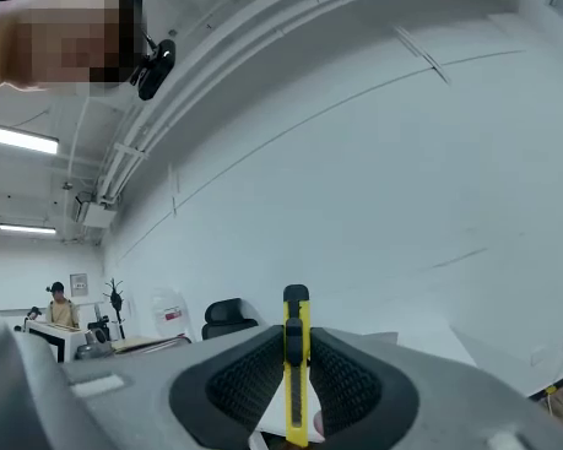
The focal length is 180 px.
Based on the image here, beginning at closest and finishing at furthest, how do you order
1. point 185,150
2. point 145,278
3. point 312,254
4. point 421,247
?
point 421,247, point 312,254, point 185,150, point 145,278

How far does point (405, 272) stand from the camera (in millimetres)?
774

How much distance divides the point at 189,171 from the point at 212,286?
1.162m

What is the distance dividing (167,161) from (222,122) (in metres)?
1.001

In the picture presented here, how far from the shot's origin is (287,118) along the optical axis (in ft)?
4.088

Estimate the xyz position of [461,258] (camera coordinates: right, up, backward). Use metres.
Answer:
(0.856, -0.147, -0.639)

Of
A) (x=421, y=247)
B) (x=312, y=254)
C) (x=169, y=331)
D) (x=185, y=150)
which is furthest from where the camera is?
(x=185, y=150)

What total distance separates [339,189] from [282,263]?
55.6 centimetres

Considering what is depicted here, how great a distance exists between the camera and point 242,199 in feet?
4.476

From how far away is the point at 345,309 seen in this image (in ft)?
2.954

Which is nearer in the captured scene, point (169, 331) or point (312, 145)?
point (312, 145)

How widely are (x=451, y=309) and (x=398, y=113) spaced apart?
110.5 centimetres

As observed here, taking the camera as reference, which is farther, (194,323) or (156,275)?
(156,275)

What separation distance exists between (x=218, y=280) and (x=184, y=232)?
2.129 feet

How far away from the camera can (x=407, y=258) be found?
0.778 m

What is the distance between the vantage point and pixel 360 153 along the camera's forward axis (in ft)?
3.158

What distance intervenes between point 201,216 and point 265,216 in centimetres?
69.8

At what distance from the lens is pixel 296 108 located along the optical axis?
1.220 m

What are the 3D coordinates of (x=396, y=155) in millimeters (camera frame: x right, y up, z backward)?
(610, 388, -858)

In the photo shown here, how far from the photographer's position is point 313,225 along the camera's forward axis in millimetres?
1059

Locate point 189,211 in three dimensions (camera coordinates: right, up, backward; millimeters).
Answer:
(-880, 135, -1707)

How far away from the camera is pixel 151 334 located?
2071 mm
